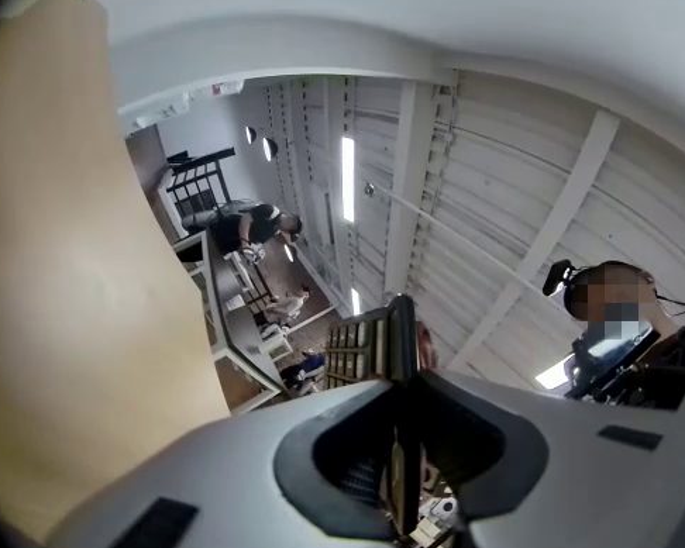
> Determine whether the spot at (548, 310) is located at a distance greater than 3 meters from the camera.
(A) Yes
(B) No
B
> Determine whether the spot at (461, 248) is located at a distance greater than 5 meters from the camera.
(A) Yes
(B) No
B
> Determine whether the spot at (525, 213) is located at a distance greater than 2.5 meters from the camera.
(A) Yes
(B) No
B
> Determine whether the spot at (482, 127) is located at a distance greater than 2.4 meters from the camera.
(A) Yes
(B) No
B
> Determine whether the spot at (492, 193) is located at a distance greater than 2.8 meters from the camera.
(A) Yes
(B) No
B
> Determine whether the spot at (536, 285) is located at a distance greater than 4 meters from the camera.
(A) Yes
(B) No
B
